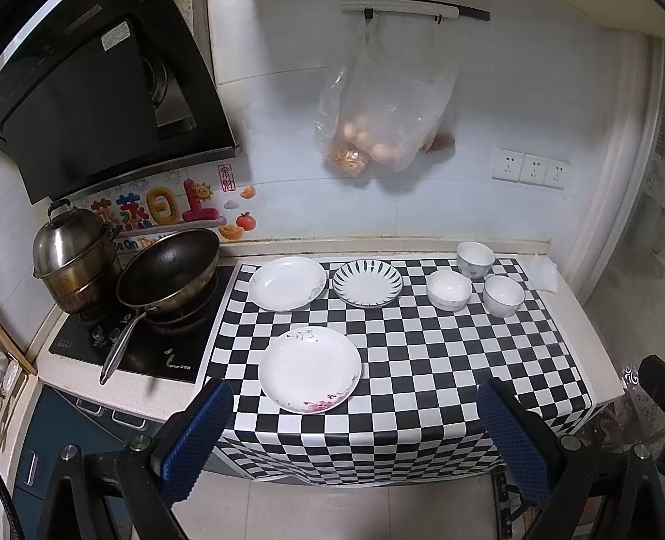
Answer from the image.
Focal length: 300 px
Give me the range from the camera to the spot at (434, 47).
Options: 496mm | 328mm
496mm
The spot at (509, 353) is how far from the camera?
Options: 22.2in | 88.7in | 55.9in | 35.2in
22.2in
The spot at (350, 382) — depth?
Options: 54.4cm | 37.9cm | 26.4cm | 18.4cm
54.4cm
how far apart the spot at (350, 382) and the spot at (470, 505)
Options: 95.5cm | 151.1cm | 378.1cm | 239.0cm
95.5cm
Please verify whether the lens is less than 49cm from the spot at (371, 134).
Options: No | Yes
No
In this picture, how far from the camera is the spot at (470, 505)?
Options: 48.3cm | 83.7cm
83.7cm
